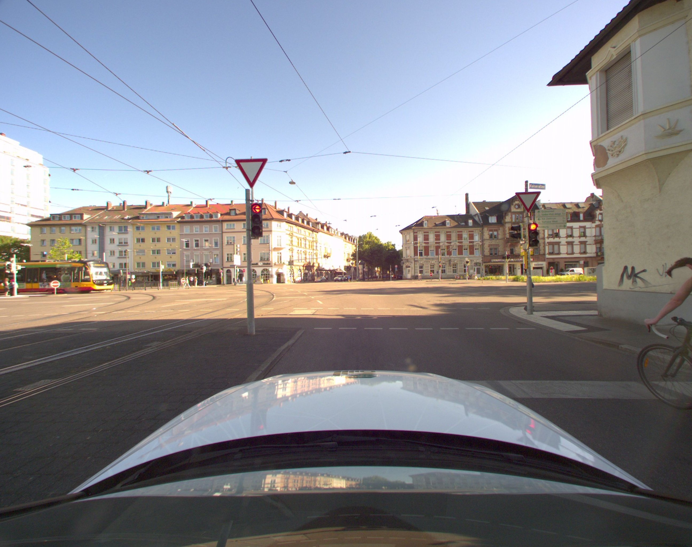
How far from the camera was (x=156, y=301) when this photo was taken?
52.3 feet

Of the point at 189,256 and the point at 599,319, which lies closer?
the point at 599,319

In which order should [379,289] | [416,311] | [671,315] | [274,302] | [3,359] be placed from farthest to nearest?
[379,289]
[274,302]
[416,311]
[3,359]
[671,315]

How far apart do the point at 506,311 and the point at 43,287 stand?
4111 cm

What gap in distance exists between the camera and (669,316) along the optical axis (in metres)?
2.87

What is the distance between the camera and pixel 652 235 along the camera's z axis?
20.8 ft

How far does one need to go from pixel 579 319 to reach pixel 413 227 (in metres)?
51.6

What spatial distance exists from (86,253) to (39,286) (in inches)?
1680

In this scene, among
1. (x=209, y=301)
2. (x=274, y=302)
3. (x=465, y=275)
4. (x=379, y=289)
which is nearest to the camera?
(x=274, y=302)

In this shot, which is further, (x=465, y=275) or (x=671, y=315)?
(x=465, y=275)

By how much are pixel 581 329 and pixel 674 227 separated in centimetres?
294

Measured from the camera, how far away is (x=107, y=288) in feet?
91.6

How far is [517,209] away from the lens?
56.5 m

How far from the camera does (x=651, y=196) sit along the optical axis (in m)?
6.29

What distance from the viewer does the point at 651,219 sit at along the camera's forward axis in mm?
6317

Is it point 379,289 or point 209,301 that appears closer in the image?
point 209,301

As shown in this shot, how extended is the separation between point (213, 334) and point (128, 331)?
2.63m

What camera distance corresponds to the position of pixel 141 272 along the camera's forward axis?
192ft

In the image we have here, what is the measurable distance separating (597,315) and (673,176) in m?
3.90

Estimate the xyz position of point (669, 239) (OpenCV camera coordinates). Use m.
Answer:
(7.36, -0.74, 5.97)

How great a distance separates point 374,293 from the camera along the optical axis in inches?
731

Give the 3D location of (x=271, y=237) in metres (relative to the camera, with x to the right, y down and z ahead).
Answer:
(-17.77, -7.54, 58.08)

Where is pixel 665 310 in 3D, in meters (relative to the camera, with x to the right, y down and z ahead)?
(3.38, 0.41, 2.78)
